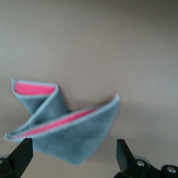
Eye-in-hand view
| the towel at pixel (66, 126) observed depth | 241 millimetres. |
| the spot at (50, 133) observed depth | 237 millimetres. |
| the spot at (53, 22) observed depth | 258 millimetres. |
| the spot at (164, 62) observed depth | 278 millimetres. |
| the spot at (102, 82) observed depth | 271 millimetres. |
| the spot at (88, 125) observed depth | 252 millimetres. |
